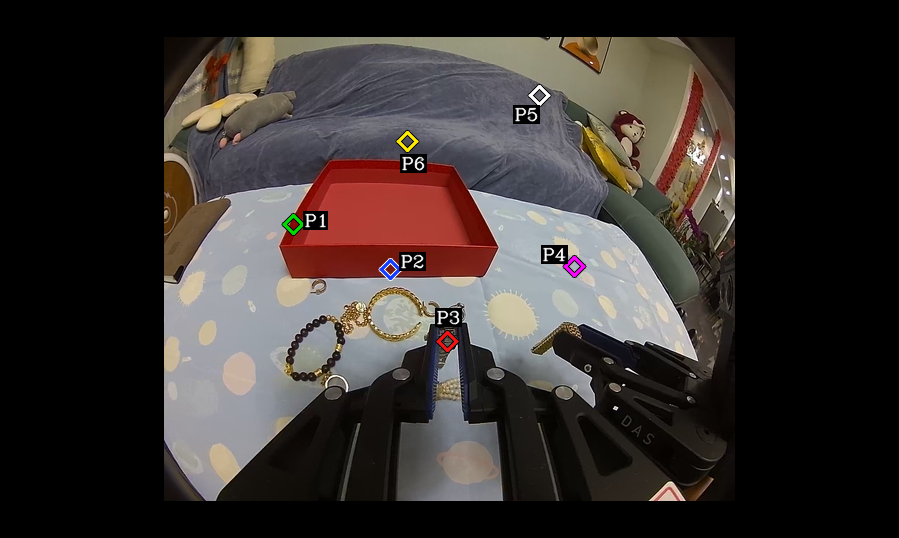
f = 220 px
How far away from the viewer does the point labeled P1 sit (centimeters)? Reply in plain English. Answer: The camera is 20.1 centimeters from the point labeled P1.
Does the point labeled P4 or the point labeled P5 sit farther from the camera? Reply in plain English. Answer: The farther one is the point labeled P5.
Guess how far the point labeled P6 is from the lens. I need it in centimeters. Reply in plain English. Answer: 68.7 centimeters from the camera.
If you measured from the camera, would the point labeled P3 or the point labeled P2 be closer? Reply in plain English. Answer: That would be the point labeled P3.
